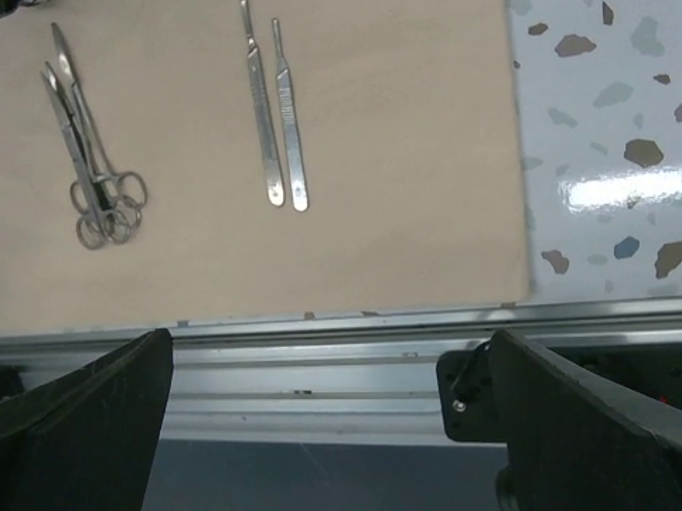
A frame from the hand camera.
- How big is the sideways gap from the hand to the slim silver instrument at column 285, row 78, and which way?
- Roughly 31 mm to the left for the slim silver instrument at column 285, row 78.
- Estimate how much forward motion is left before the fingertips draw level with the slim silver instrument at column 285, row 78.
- 247 mm along the approach axis.
